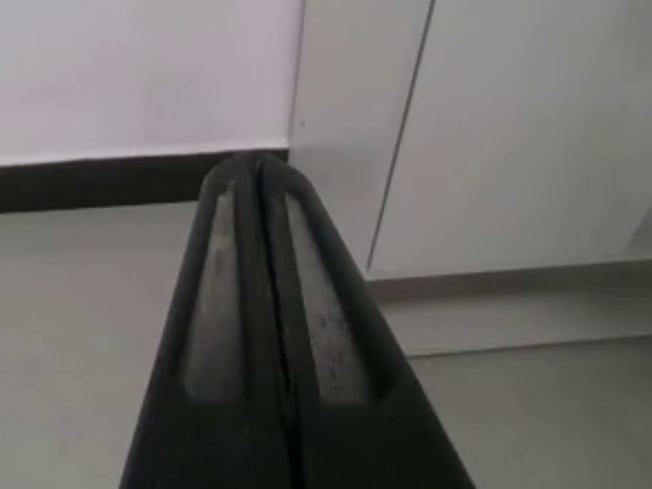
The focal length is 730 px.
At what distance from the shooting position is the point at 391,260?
555mm

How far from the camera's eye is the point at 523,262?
60.5cm

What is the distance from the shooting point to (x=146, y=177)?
70.7 cm

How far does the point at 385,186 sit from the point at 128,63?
27.9 cm

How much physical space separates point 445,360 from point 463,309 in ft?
0.16

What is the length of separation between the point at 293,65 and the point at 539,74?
0.27 meters

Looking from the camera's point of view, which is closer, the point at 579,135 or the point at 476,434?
the point at 579,135

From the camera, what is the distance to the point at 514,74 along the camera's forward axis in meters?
0.46

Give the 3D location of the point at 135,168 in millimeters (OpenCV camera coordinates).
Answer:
(-190, -76, 696)

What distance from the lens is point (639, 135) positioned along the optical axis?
1.748 feet

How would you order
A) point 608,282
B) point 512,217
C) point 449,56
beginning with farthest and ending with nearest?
point 608,282, point 512,217, point 449,56

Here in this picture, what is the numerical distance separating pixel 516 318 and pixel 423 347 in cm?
9.6

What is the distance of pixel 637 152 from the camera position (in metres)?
0.55

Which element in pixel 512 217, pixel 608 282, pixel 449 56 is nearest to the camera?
pixel 449 56

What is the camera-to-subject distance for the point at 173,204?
73.1 cm

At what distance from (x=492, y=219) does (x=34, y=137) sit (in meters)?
0.41

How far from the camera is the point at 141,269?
0.68m

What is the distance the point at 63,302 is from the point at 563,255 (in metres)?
0.43

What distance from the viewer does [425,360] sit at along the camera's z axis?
0.68 m

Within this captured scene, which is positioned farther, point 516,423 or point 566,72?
point 516,423

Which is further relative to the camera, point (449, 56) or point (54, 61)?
point (54, 61)

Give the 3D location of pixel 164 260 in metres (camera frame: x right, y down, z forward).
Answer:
(-0.159, 0.015, 0.690)

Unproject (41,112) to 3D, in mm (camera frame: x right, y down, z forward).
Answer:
(-264, -122, 632)
